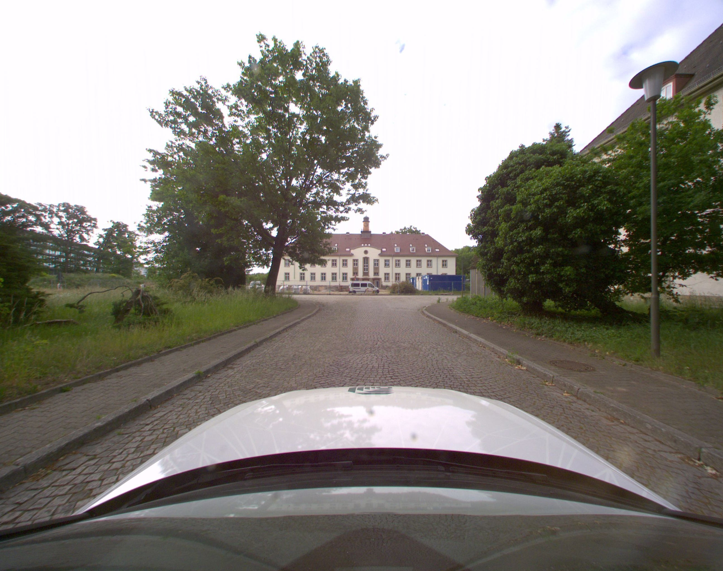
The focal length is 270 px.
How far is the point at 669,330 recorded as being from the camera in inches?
224

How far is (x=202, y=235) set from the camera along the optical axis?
74.9 ft

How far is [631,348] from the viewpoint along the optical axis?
5.37 m

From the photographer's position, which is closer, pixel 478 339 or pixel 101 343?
pixel 101 343

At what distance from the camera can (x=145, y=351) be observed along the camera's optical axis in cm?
548

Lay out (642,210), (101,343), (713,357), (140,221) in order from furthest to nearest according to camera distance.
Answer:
(140,221)
(642,210)
(101,343)
(713,357)

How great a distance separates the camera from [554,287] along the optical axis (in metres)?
8.11

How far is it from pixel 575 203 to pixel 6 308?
51.8 ft

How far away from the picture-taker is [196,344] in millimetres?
6588

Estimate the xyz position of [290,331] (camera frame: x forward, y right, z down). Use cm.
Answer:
(903, -255, 158)

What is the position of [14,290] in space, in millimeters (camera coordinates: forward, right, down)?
(8223, -10718, 203)

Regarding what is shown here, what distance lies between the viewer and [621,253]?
977cm

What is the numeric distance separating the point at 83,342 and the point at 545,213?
458 inches

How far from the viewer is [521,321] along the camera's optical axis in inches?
351

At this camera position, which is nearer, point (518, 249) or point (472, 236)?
point (518, 249)

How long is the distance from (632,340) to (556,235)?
134 inches

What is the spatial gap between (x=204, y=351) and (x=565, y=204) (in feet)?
32.8

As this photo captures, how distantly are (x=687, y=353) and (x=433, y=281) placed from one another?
131 ft

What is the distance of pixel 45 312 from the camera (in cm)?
948

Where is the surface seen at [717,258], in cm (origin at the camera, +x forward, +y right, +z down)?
(836, 1083, -77)

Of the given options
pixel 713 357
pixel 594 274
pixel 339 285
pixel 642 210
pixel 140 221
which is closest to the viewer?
pixel 713 357

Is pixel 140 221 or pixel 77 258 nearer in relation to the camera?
pixel 140 221

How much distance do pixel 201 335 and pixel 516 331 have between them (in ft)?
30.2
